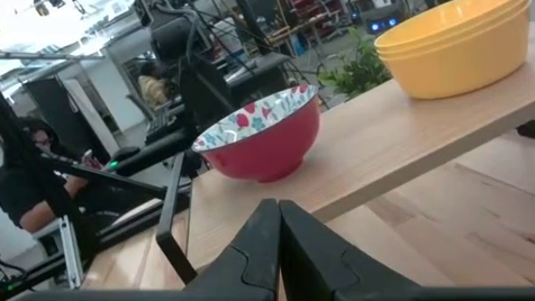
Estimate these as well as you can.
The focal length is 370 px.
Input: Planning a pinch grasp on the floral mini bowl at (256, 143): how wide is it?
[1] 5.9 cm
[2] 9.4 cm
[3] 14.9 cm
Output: 2
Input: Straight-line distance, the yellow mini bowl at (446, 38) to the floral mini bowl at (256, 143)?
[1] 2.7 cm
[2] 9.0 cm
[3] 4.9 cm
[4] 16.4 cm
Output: 4
